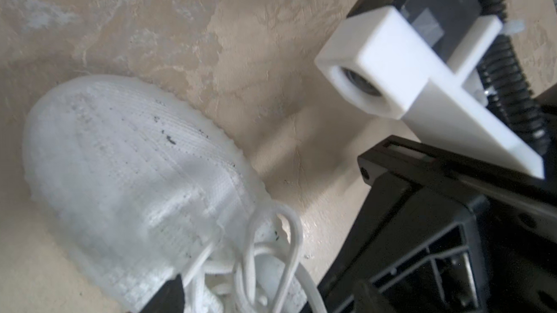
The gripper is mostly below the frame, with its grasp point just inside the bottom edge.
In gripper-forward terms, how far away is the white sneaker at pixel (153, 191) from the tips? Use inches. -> Estimated 1.9 in.
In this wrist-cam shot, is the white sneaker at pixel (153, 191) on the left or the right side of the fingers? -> Left.
